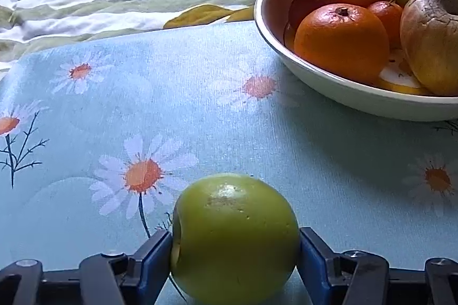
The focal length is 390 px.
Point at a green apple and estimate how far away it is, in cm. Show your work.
Position in the image: (236, 230)
Endpoints: (173, 238), (299, 243)
Size in pixels = √((299 − 173)² + (243 − 238)²) = 126 px
Real size ≈ 4.4 cm
Depth = focal length × real size / size in pixels = 390 × 4.4 / 126 = 13.6 cm
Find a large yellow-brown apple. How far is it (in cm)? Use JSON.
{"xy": [455, 32], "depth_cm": 18.1}
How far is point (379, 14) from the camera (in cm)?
24.1
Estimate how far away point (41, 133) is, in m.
0.248
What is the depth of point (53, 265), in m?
0.179
